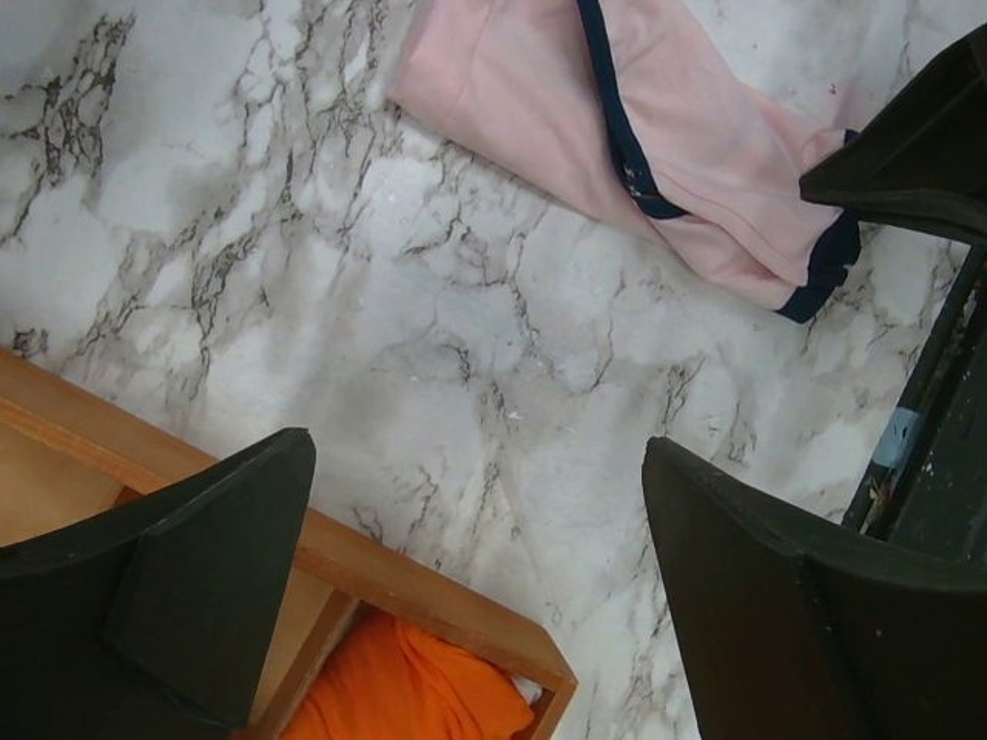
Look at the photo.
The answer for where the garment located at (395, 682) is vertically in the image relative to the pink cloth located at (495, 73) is down.
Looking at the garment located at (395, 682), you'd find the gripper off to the right in this shot.
